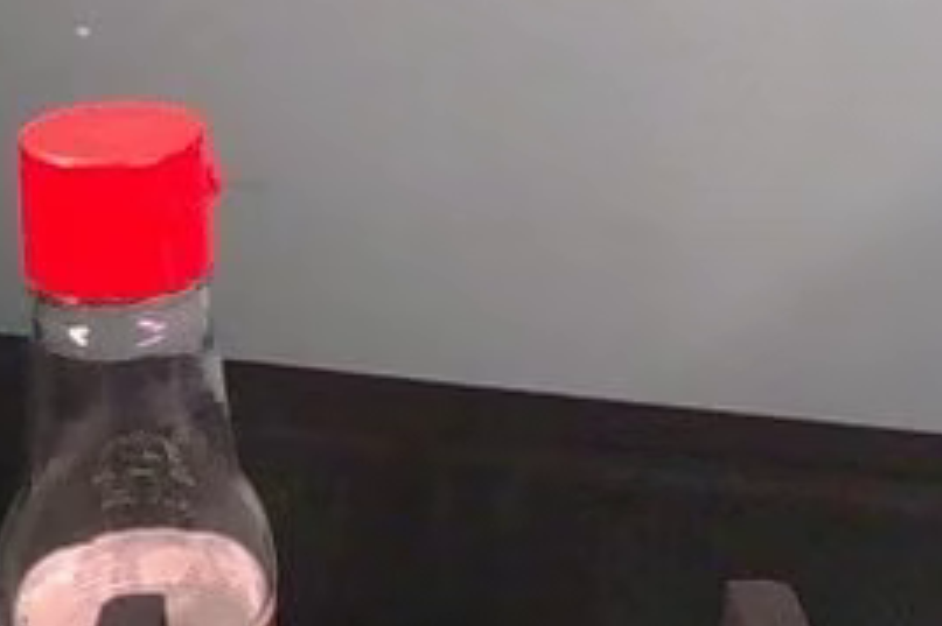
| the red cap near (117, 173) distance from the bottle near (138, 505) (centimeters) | 5.7 |
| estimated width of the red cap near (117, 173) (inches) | 1.1 |
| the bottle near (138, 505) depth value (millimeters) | 217 |
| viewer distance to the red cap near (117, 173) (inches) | 7.7 |
